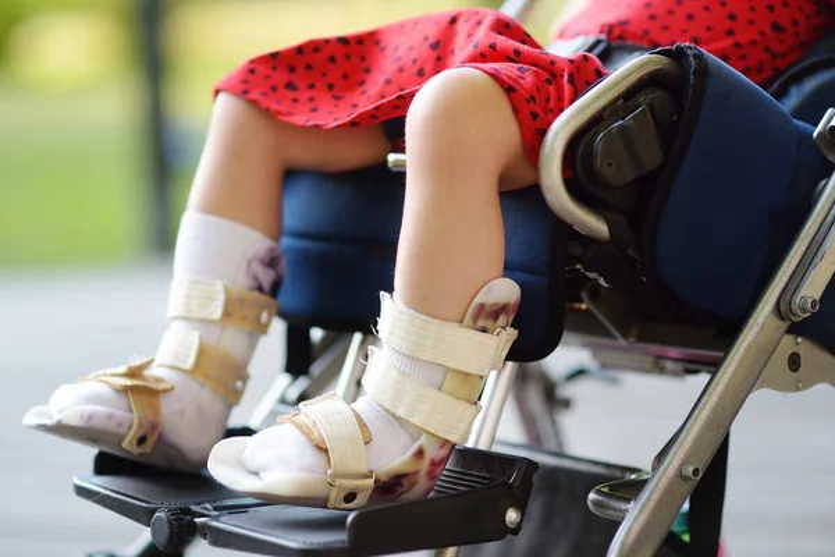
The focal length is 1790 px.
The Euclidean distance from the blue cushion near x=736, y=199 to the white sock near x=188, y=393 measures forty-two centimetres.
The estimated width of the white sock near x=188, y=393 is six centimetres.
